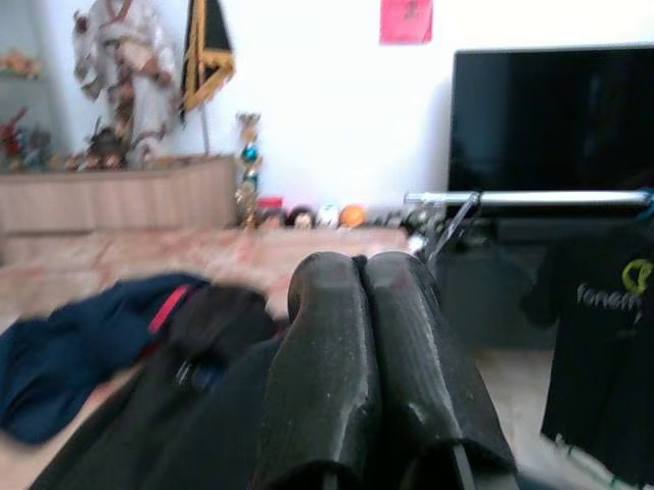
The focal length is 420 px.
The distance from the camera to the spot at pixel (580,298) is 958mm.
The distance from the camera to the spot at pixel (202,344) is 381mm.
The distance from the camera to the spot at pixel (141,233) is 984mm.
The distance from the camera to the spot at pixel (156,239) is 940mm.
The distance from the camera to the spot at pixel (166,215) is 1116mm.
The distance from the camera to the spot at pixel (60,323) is 448mm.
